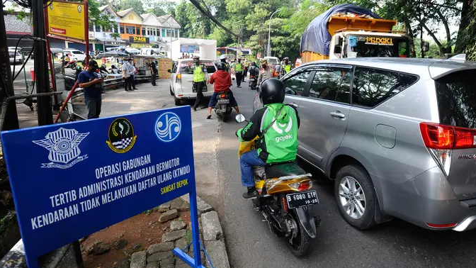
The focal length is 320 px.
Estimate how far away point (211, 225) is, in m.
3.34
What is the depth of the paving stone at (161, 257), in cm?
284.0
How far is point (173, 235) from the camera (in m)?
3.18
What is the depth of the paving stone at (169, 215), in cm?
356.6
